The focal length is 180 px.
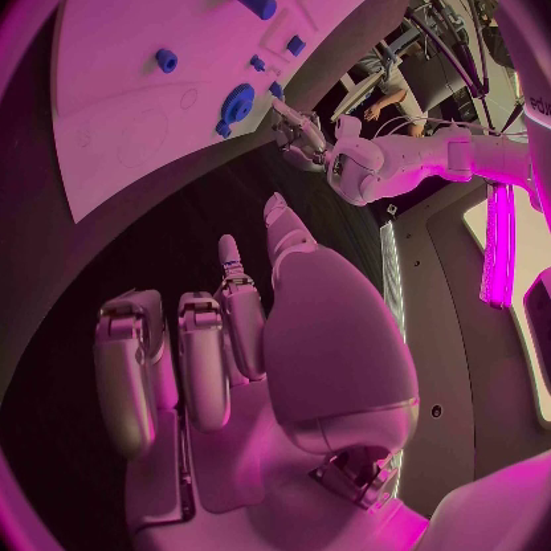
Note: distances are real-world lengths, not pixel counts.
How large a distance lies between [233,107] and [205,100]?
0.181ft

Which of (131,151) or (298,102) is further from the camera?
(298,102)

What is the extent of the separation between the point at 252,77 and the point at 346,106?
1.512 metres

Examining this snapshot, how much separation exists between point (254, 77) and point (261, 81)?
2.6 cm

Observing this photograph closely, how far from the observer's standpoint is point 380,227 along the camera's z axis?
2697mm

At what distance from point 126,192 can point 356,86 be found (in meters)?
1.732

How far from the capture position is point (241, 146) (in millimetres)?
412

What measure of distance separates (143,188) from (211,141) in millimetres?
130

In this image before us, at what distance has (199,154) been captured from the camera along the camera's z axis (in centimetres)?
28.0

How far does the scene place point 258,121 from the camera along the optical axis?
1.149 ft

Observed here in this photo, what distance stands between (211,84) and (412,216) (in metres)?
3.201

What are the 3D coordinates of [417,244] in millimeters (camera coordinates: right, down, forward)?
(1918, -336, 1943)

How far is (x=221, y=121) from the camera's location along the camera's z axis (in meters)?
0.236

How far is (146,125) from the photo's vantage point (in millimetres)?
127

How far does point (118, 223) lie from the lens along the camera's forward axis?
19.9cm

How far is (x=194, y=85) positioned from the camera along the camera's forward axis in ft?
0.454

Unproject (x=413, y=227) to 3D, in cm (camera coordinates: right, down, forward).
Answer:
(208.1, -58.3, 217.4)

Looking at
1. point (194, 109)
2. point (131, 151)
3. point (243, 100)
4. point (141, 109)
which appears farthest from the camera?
point (243, 100)

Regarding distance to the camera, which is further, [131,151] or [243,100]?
[243,100]

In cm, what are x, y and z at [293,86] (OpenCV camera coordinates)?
(4.2, -35.7, 33.1)

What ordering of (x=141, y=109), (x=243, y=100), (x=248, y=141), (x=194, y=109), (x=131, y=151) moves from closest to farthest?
(x=141, y=109) → (x=131, y=151) → (x=194, y=109) → (x=243, y=100) → (x=248, y=141)

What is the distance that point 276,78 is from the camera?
248 millimetres
